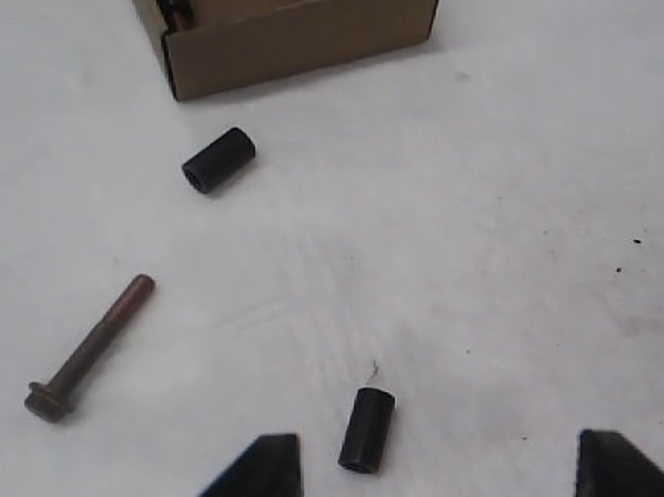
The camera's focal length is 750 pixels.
The black sleeve — how long is it (inches)? Answer in JSON.
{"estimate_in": 1.4}
How wide do my fingers need to spread to hold the black sleeve (inches)? Answer in JSON.
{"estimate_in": 0.7}
How far is the cardboard box at x=300, y=26 located from the black sleeve at x=368, y=429 (inches)? Answer in JSON.
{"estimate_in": 8.1}
So which is further, the black sleeve or the cardboard box? Answer in JSON.
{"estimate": "cardboard box"}
